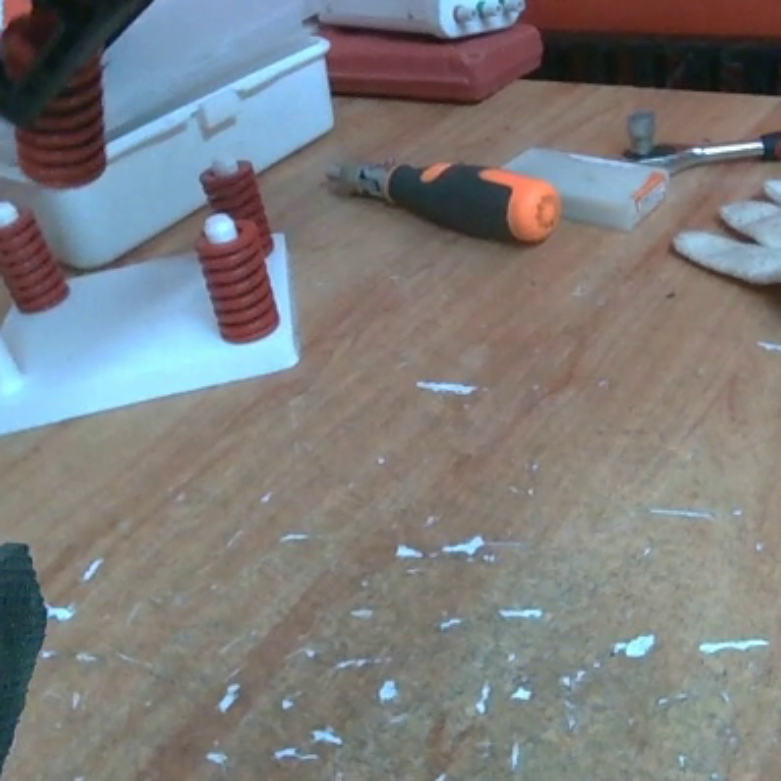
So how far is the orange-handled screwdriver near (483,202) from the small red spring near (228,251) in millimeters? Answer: approximately 150 mm
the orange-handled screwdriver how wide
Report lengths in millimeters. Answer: approximately 35 mm
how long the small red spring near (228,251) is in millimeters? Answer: approximately 62 mm
